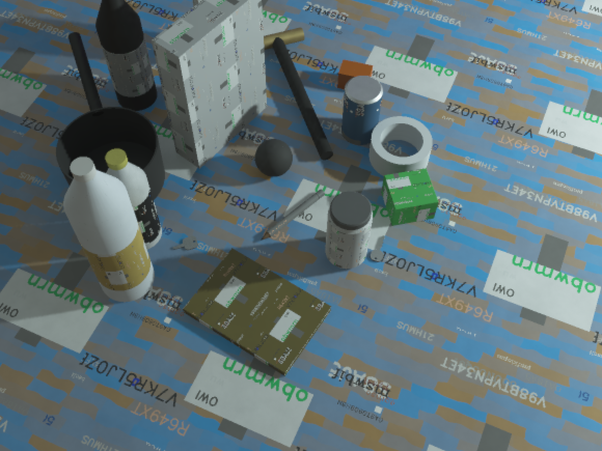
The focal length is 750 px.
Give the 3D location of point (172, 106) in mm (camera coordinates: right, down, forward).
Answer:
(-212, -197, 1246)

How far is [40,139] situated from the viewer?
138.8cm

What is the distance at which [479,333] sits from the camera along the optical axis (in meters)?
1.190

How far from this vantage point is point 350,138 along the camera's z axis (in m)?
1.371

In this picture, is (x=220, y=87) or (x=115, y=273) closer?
(x=115, y=273)

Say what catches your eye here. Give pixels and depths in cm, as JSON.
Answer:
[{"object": "jar", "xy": [348, 229], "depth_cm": 114.3}, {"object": "book", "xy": [257, 311], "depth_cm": 119.4}, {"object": "marker", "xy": [293, 214], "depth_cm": 129.1}, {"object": "ball", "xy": [273, 158], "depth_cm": 129.4}]

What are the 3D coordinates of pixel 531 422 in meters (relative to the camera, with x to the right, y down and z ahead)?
(0.342, 0.292, 1.116)

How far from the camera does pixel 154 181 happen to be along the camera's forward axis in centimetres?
128.6

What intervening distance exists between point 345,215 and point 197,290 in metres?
0.272

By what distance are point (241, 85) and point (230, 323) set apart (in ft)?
1.370

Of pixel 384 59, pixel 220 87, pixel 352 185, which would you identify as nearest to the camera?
pixel 220 87

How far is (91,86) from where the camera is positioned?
1321mm

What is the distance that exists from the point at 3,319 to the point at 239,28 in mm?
597

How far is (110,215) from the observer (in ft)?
3.341

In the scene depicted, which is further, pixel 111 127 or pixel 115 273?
pixel 111 127

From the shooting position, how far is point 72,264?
1251 millimetres

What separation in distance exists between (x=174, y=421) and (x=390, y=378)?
33.0cm

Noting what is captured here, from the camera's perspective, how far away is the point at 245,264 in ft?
4.062
